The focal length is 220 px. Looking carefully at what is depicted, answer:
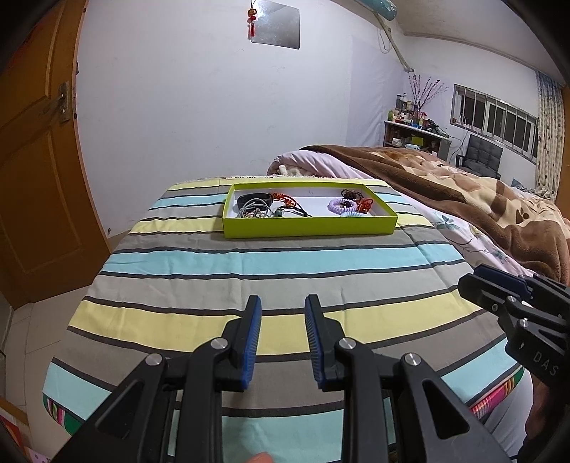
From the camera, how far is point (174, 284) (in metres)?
0.237

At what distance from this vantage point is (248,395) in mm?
141

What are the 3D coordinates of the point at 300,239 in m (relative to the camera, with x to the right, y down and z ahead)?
(0.028, -0.008, 0.318)

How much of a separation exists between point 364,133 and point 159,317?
2325mm

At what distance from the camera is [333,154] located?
775mm

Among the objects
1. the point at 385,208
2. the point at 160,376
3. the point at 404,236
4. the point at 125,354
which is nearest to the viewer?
the point at 160,376

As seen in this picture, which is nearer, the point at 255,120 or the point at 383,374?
the point at 383,374

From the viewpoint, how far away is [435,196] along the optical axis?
0.643 m

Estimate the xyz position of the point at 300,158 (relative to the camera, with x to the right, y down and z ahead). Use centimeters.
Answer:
(6.9, -32.4, 77.5)

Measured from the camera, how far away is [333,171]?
69.6 cm

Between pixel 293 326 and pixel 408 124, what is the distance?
8.875 ft

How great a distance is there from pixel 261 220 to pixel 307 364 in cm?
19.8

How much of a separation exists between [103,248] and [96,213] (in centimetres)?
17.4

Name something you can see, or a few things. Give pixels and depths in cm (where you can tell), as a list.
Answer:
- lime-green shallow box (310, 226): 31.5 cm
- purple coil hair tie (341, 206)
- striped cloth (271, 260): 28.0 cm
- black band (248, 197)

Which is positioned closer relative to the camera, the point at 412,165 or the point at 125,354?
the point at 125,354

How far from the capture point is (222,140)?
123.3 cm

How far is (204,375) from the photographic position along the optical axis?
6.0 centimetres

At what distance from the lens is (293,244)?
0.309 metres
